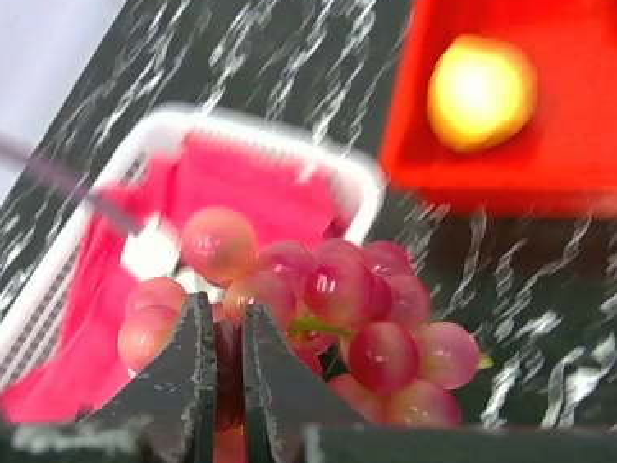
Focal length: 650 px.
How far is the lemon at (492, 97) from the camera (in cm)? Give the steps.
Actual span: about 8.2 cm
Endpoints: (428, 87), (534, 105)
Span in the image = sqrt((534 - 428)^2 + (105 - 87)^2) = 108 px
Depth = focal length * actual span / span in the image = 650 * 8.2 / 108 = 49.4 cm
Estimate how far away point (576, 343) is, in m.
0.441
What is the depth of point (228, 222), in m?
0.169
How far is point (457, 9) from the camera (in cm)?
60.0
